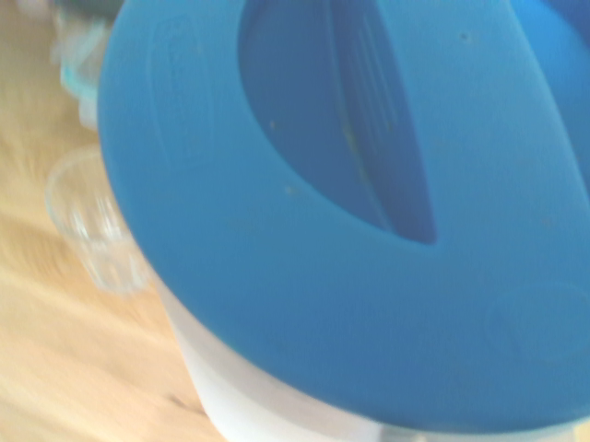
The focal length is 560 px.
Check: point (111, 406) nearer than 40 centimeters to camera?
1) No
2) Yes
Answer: 1
Say the depth of point (161, 371).
1) 53.7 centimeters
2) 29.0 centimeters
Answer: 1
What's the as-the-crow-flies distance from point (111, 406) to point (21, 280)?
1) 7.5 centimeters
2) 15.8 centimeters
Answer: 2
Work out how far point (113, 308) is from the camera's viewpoint.
1) 55.9 centimeters
2) 14.4 centimeters
3) 28.4 centimeters
Answer: 1
